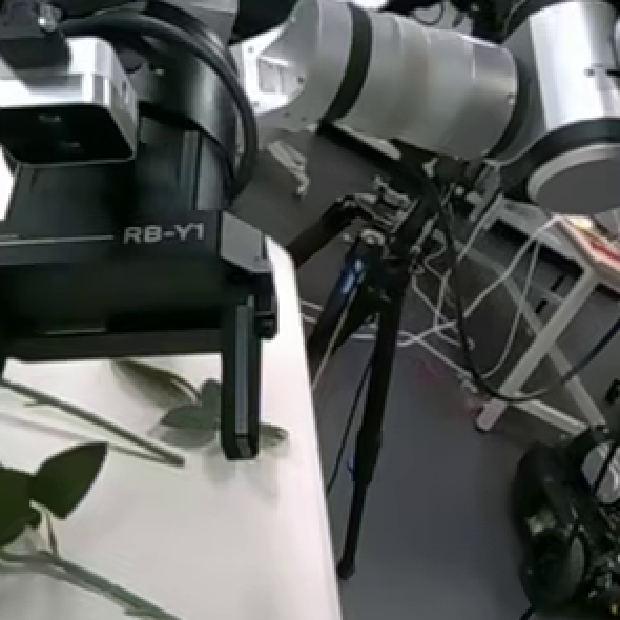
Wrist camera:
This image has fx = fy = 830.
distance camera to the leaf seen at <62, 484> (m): 0.434
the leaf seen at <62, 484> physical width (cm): 2.7
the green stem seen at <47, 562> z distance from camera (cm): 44.5
